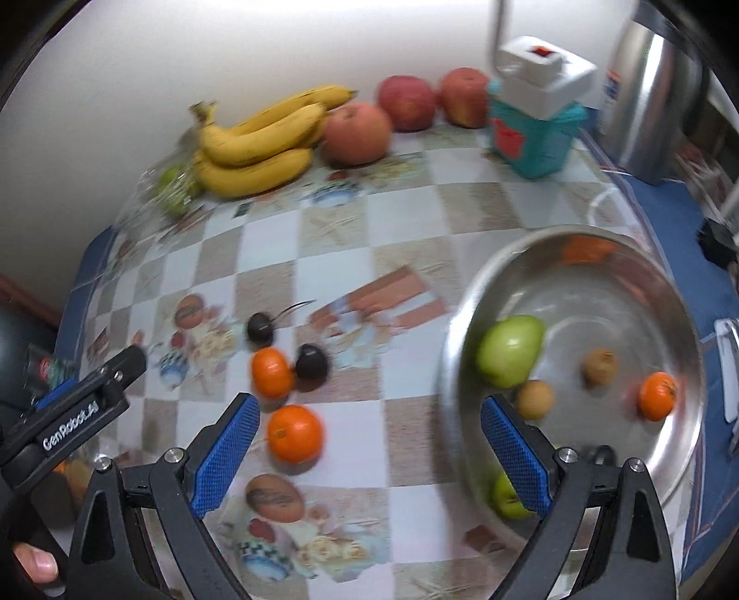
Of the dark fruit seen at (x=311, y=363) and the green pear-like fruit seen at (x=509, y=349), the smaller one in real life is the dark fruit.
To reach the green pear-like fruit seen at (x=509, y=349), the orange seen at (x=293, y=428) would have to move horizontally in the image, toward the right.
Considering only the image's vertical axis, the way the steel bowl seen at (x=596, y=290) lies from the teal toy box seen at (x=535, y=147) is down.
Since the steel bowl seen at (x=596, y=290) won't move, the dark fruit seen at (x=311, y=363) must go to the right in the image to meet it.
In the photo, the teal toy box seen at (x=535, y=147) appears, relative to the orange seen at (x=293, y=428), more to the right.
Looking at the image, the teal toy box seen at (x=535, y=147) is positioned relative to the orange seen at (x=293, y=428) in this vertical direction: up.
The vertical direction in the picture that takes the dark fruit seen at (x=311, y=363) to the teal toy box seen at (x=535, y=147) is up.
